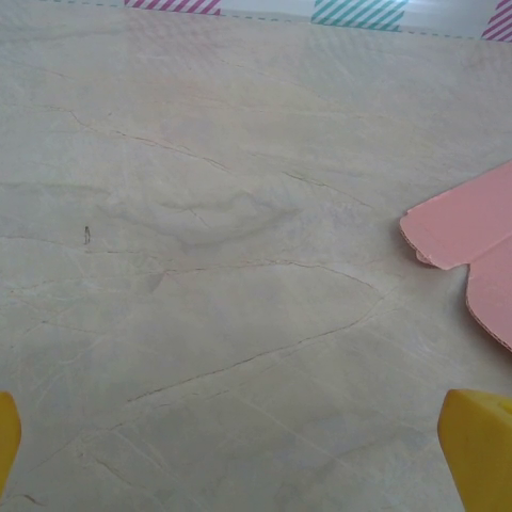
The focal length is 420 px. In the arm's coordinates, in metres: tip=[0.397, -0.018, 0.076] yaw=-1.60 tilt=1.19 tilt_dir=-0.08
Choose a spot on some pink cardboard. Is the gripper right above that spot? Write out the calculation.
Pink cardboard: at (504, 223)
Where the gripper would land: (206, 482)
Offset right in the picture ~ 0.160 m
Offset up in the picture ~ 0.131 m
Picture right, in the arm's axes = (cos(yaw), sin(yaw)) = (cos(-1.60), sin(-1.60)) = (-0.029, -1.000)
Picture up, in the arm's axes = (-sin(yaw), cos(yaw)) = (1.000, -0.029)
Move = offset right * picture right + offset up * picture up = 0.160 * (-0.029, -1.000) + 0.131 * (1.000, -0.029) = (0.126, -0.164) m
Goal = tip + move = (0.397, -0.018) + (0.126, -0.164) = (0.523, -0.182) m
Length of the move = sqrt(0.126**2 + (-0.164)**2) = 0.207 m
Lined up (within 0.02 m)? 0.207 >= 0.02, so no
